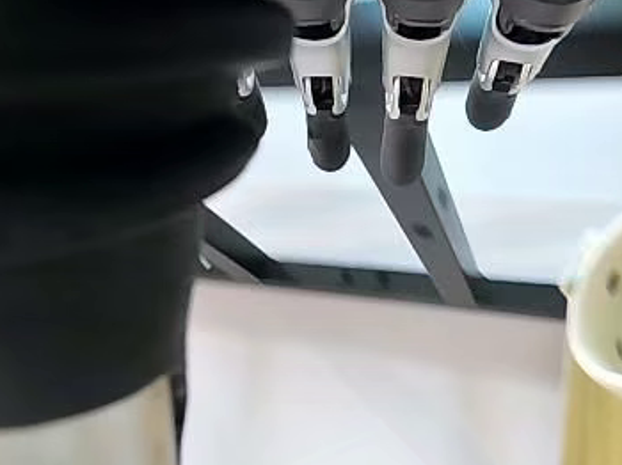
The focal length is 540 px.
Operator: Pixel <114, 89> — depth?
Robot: Roughly 4.8 cm.
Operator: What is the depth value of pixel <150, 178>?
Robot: Roughly 5.4 cm.
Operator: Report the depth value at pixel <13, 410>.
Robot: Roughly 6.0 cm.
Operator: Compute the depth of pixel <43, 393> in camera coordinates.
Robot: Roughly 6.0 cm.
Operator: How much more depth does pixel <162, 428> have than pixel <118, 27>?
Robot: Roughly 2.7 cm.
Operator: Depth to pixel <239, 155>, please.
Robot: Roughly 6.1 cm.
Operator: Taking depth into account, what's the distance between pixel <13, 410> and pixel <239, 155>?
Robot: Roughly 3.5 cm.
